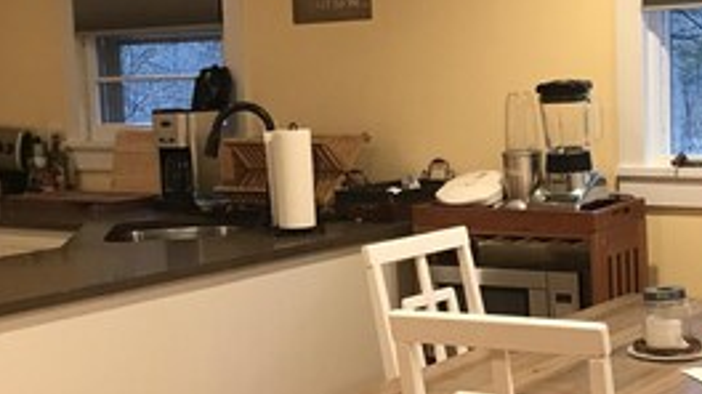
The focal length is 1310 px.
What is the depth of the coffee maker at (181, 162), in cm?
456.2
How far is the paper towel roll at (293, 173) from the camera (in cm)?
368.8
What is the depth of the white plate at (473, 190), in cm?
383.6
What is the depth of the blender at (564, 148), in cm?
378.7
